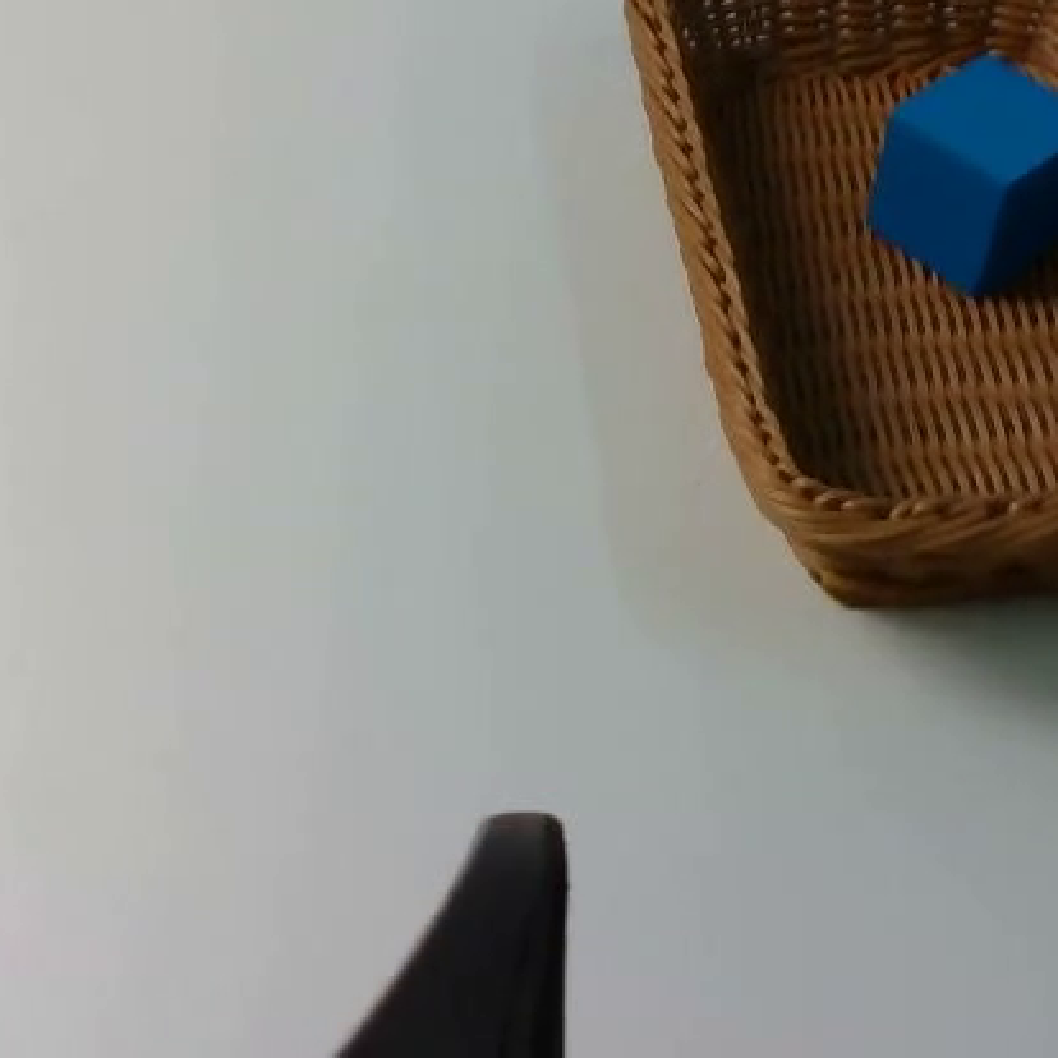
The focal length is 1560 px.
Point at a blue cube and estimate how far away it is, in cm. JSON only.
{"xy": [985, 172], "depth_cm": 51.0}
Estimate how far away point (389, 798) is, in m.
0.436
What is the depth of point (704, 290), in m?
0.473
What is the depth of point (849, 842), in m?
0.431
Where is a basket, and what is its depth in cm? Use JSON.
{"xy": [706, 320], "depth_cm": 46.7}
